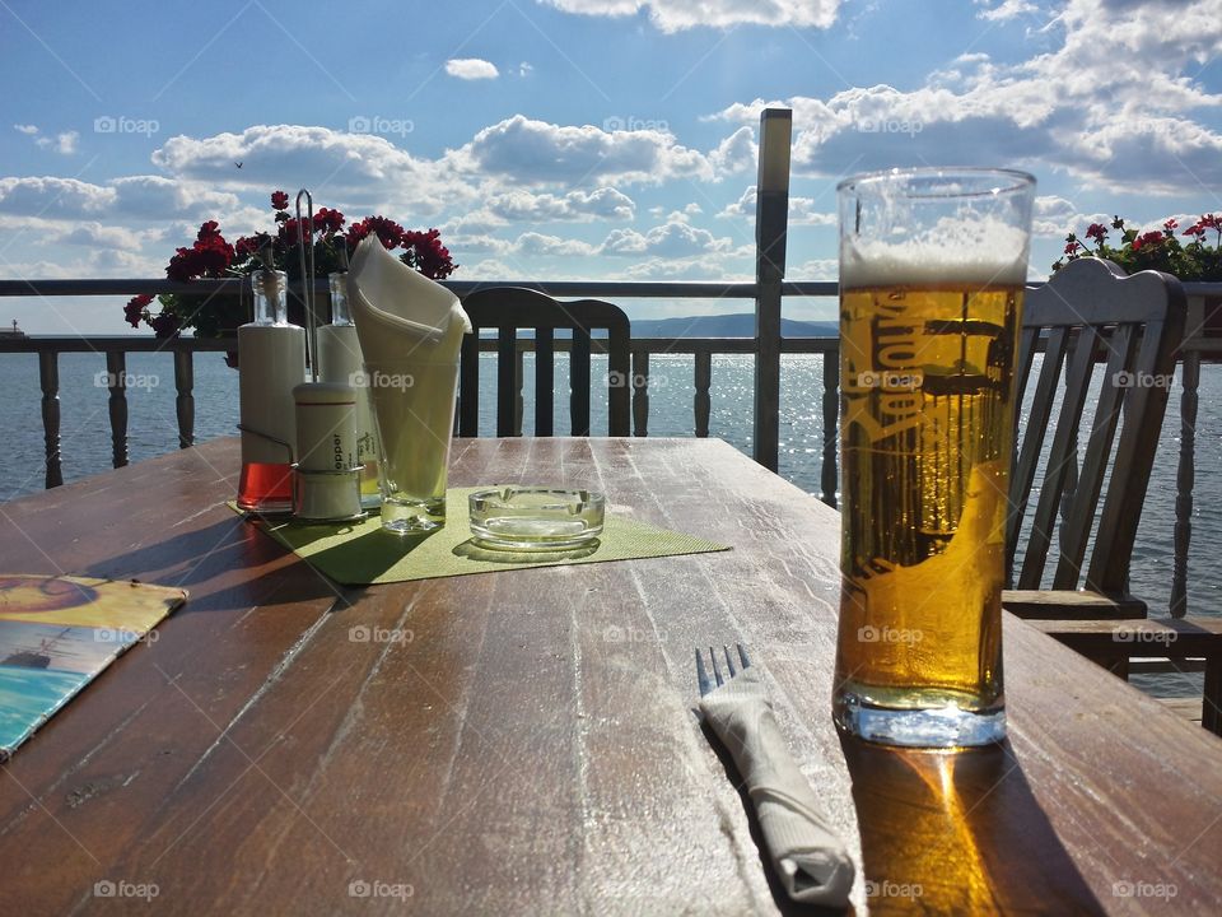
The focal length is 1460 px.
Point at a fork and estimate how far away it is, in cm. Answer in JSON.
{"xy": [773, 781], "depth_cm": 62.0}
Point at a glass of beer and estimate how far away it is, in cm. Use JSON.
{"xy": [924, 448], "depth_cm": 66.6}
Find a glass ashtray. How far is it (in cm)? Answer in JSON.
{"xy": [536, 517], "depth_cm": 103.0}
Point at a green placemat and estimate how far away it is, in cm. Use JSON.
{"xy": [458, 549], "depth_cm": 99.7}
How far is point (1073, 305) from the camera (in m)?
1.31
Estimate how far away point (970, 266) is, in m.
0.66
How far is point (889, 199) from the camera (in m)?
0.66
